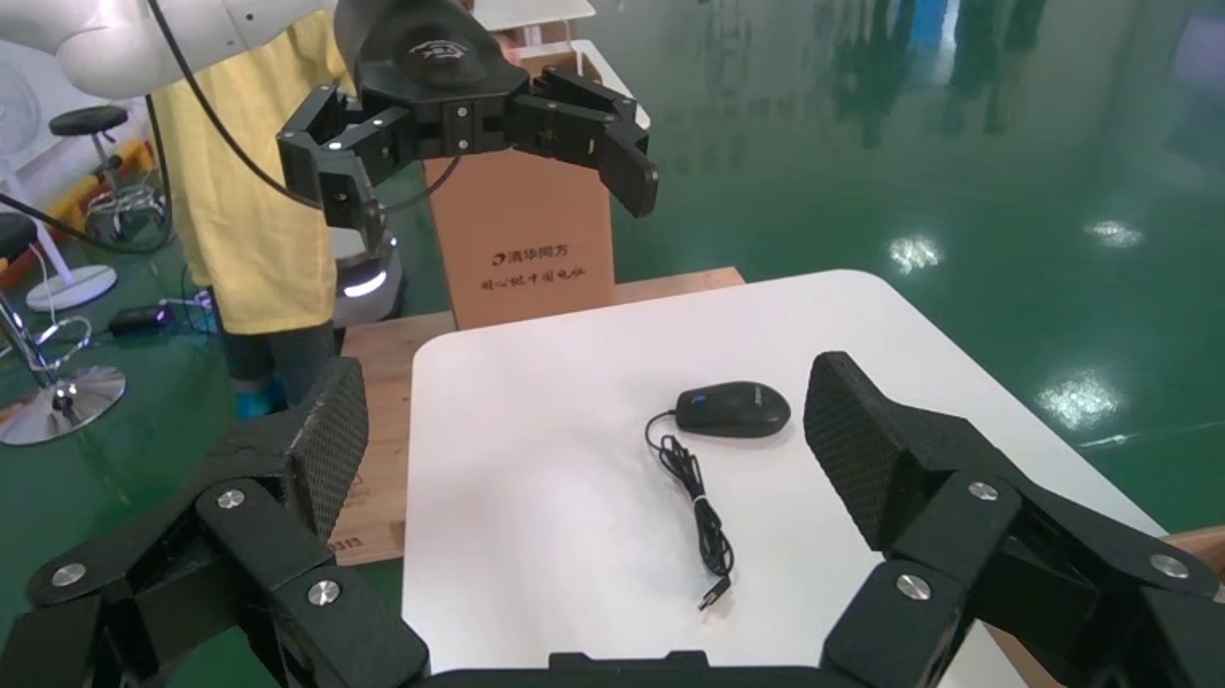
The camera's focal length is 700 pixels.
- Longest visible extent of the mouse? Reply in plain English.
- 102 mm or so.
- the depth at the mouse? Reply in plain English.
- Around 631 mm.
- Before the grasp: does the mouse fit within a 26 mm grip aperture?
- No.
